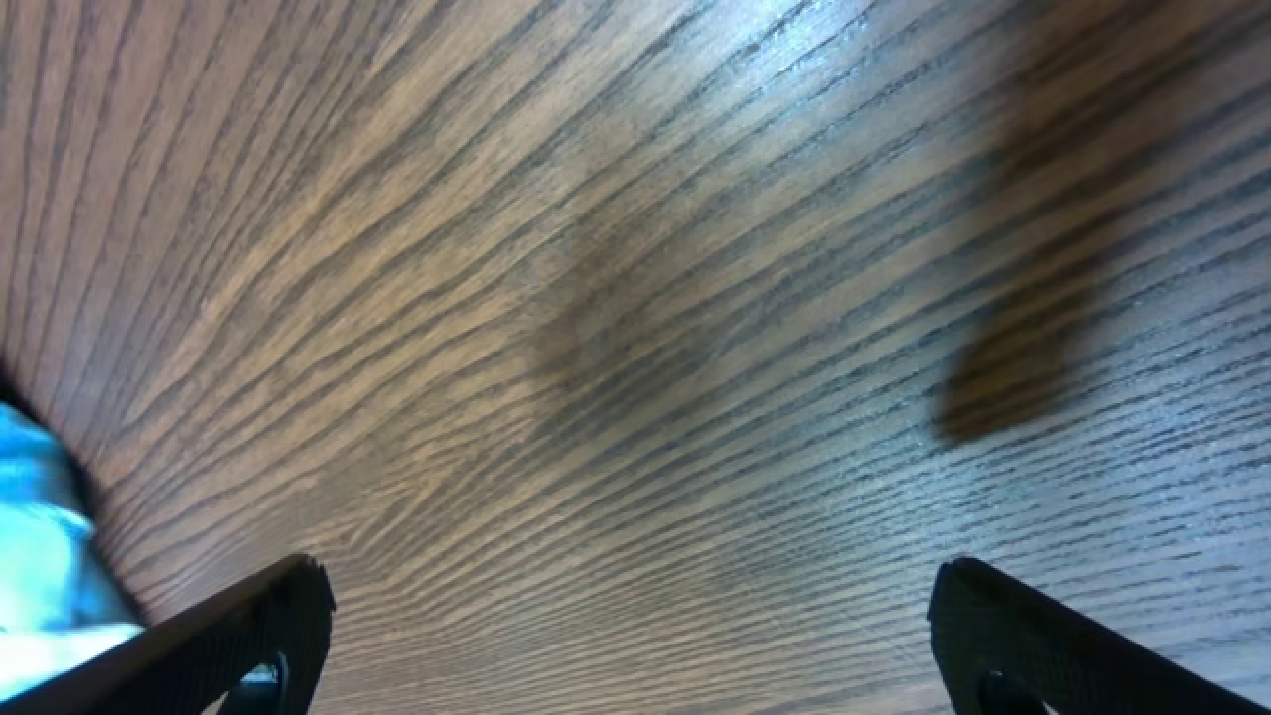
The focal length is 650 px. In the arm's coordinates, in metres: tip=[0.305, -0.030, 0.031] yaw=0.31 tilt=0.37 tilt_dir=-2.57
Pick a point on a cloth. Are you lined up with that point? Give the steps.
Cloth: at (46, 539)
Where the gripper would land: (702, 433)
Gap right in the image ~ -0.257 m
Gap up in the image ~ -0.112 m
Image right, in the arm's axes = (cos(yaw), sin(yaw)) = (cos(0.31), sin(0.31)) = (0.952, 0.305)
Image up, in the arm's axes = (-sin(yaw), cos(yaw)) = (-0.305, 0.952)
Move = gap right * image right + gap up * image up = -0.257 * (0.952, 0.305) + (-0.112) * (-0.305, 0.952) = (-0.211, -0.185) m
Goal = tip + move = (0.305, -0.030) + (-0.211, -0.185) = (0.094, -0.215) m
Length of the move = sqrt((-0.211)**2 + (-0.185)**2) = 0.281 m
Lined up (within 0.02 m)? 0.281 >= 0.02, so no
